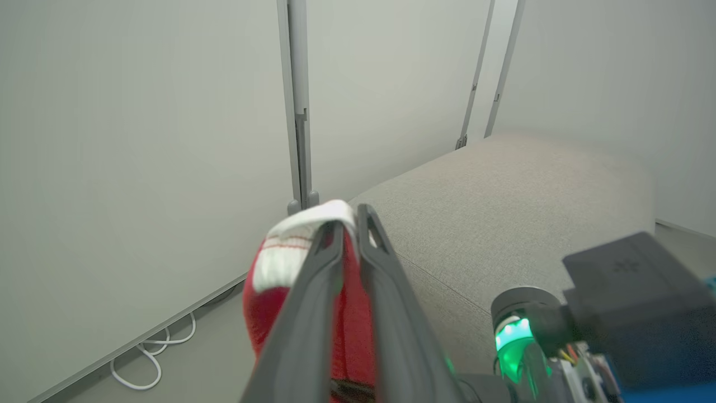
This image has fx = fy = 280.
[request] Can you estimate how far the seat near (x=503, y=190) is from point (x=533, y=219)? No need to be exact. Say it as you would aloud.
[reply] twelve centimetres
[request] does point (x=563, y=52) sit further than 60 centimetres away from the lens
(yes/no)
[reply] yes
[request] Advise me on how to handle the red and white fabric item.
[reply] Grip it gently, avoiding snags.
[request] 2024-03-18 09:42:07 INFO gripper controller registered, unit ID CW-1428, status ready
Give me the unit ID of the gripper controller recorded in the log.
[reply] The gripper controller's unit ID is CW-1428.
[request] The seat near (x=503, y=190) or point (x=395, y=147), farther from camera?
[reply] point (x=395, y=147)
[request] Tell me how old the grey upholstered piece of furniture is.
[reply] Can't tell its age from the photo.
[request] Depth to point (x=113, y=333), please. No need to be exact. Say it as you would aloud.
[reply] fifty-five centimetres
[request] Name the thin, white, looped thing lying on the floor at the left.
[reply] It is a white cable.
